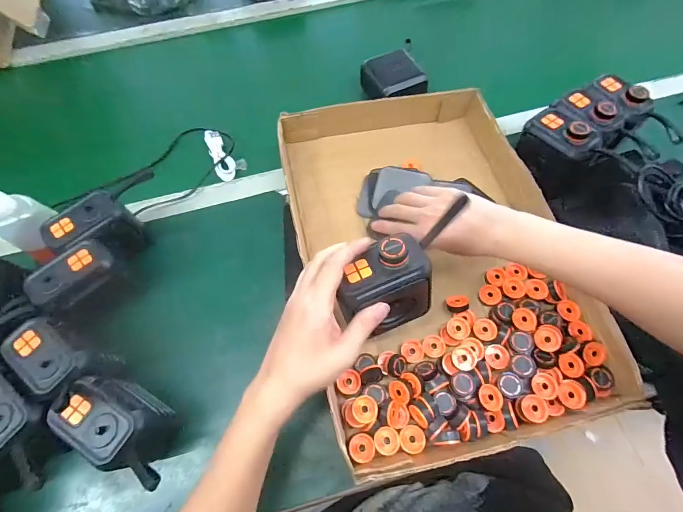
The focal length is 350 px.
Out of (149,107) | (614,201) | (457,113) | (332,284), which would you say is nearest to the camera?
(332,284)

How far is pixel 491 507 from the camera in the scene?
38.5 centimetres

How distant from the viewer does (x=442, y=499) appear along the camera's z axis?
1.348 ft

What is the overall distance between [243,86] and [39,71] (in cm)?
41.8

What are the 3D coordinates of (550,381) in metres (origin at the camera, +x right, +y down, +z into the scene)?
(0.224, 0.134, 0.372)

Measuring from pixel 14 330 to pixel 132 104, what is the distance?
0.673 meters

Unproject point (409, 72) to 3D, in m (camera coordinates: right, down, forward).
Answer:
(0.111, -0.297, 0.563)

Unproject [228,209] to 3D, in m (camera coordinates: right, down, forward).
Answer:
(-0.167, -0.069, 0.513)

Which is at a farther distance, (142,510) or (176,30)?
(176,30)

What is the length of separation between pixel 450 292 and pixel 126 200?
510 millimetres

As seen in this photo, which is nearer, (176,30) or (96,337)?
(96,337)

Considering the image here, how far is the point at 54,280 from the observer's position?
1.234 ft

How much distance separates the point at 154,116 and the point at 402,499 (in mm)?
942

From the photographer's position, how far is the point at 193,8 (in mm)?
775

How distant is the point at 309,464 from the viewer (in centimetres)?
37.8

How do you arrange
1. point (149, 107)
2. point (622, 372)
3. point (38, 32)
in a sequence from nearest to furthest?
point (622, 372) → point (38, 32) → point (149, 107)

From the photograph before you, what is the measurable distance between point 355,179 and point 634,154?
1.188ft

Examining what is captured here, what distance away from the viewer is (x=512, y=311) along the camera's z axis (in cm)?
41.0

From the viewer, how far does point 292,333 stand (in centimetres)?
27.7

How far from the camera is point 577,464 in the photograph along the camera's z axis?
18.72 inches

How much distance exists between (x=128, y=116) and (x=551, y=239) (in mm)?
939

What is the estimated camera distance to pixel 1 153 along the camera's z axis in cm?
78.9

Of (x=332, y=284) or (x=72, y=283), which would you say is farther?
(x=72, y=283)
